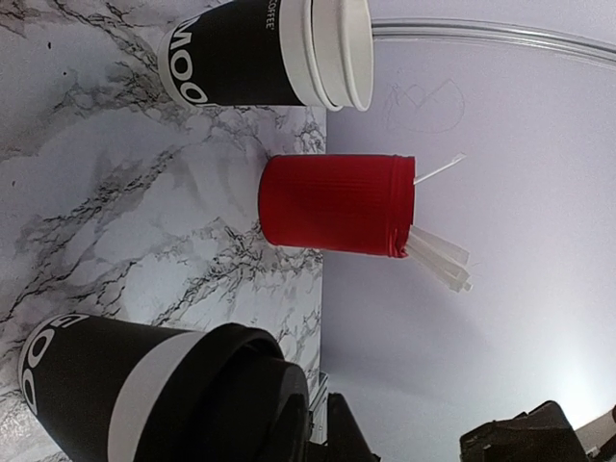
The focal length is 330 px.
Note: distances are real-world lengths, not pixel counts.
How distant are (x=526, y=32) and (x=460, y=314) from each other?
22.23 inches

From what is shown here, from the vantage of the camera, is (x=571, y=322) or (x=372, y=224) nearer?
(x=372, y=224)

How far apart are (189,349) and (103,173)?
12.4 centimetres

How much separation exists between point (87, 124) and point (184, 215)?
101mm

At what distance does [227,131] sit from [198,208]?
7.5 centimetres

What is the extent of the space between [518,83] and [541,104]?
59 mm

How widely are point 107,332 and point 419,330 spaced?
59.4 centimetres

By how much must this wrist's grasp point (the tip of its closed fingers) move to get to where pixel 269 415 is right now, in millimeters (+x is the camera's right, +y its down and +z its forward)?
(-13, -6, -16)

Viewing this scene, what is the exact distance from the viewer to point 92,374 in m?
0.082

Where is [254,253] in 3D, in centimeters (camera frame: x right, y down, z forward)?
(-6.1, 1.7, 33.1)

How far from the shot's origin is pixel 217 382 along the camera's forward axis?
0.080 metres

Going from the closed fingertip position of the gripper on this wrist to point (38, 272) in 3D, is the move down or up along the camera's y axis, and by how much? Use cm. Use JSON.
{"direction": "up", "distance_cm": 3.6}

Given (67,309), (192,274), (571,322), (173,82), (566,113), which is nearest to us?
(67,309)

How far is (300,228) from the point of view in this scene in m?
0.330

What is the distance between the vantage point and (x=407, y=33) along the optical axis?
1.708ft

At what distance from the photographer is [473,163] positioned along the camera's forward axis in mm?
534

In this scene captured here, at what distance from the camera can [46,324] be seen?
0.113 m

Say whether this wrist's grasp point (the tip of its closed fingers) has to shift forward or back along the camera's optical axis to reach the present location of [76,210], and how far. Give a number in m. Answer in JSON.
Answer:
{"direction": "forward", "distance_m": 0.044}

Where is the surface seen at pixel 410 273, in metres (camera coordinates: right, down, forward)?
(0.183, 0.069, 0.595)

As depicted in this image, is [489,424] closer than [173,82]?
Yes

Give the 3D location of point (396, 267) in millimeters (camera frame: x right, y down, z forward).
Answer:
(156, 56, 602)

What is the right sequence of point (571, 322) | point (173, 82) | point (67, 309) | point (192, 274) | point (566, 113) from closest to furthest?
1. point (67, 309)
2. point (173, 82)
3. point (192, 274)
4. point (566, 113)
5. point (571, 322)

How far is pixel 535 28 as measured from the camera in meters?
0.428

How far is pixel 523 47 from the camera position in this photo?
1.526ft

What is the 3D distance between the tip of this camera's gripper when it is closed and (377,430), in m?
0.706

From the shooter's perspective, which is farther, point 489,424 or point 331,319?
point 331,319

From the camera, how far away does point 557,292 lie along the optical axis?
0.505 m
